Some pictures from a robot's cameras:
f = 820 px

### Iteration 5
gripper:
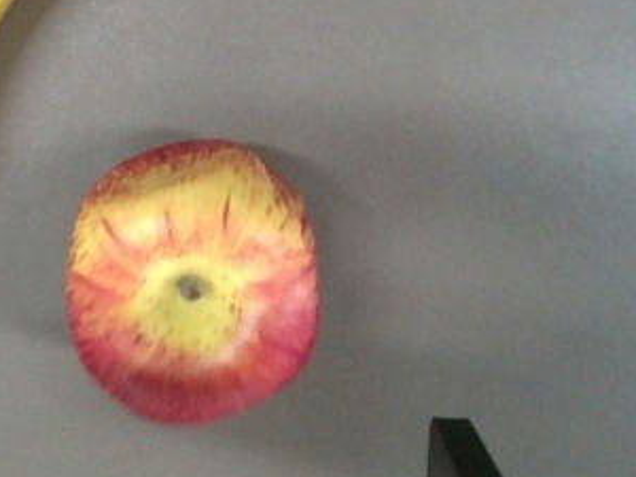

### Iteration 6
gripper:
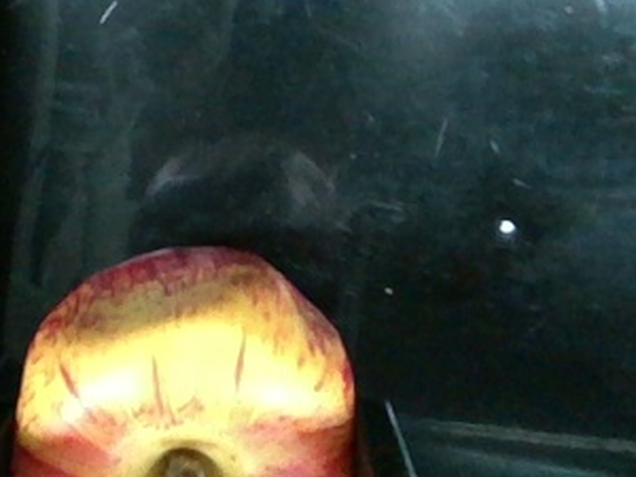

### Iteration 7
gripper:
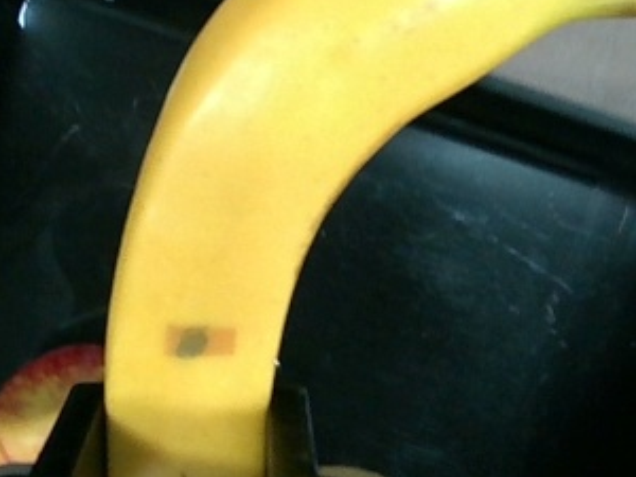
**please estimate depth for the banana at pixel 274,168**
5.1 inches

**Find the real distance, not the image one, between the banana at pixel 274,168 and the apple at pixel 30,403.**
6.5 inches

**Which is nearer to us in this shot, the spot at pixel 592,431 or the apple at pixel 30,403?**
The apple at pixel 30,403

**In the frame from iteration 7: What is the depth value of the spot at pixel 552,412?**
13.0 inches

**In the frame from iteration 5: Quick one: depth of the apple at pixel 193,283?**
7.9 inches

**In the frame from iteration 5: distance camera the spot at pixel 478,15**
10.0 inches

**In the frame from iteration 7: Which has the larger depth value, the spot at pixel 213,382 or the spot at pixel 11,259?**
The spot at pixel 11,259

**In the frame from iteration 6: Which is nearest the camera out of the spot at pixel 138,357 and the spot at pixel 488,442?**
The spot at pixel 138,357

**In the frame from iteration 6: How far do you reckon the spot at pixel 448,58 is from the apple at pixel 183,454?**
4.2 inches

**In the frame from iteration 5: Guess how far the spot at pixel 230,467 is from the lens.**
10.8 inches

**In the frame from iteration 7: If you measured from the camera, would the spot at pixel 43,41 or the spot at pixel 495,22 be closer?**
The spot at pixel 495,22

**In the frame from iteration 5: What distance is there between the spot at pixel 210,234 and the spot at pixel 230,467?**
4.3 inches

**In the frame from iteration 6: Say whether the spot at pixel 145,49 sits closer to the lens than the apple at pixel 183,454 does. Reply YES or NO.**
NO

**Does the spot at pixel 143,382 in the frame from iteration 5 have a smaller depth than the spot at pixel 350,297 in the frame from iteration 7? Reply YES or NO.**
YES

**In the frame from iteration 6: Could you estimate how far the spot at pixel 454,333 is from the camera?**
8.4 inches

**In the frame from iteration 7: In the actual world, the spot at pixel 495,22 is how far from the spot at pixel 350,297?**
7.6 inches

